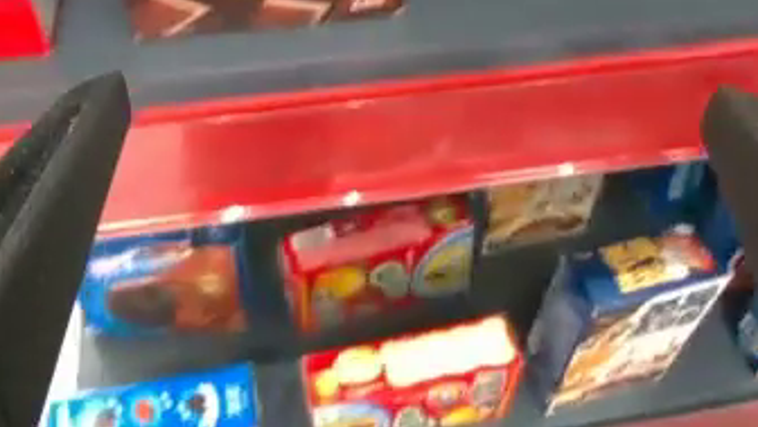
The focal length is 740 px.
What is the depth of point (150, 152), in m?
0.229
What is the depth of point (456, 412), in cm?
53.8
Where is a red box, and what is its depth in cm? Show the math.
Pixel: (425, 382)
Endpoints: (310, 406), (522, 362)
Span in pixels = √((522 - 310)² + (406 - 362)²) = 217 px
Actual span ≈ 15.1 cm
Distance from the camera = focal length · actual span / span in pixels = 740 · 15.1 / 217 = 51.5 cm
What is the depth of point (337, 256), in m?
0.546
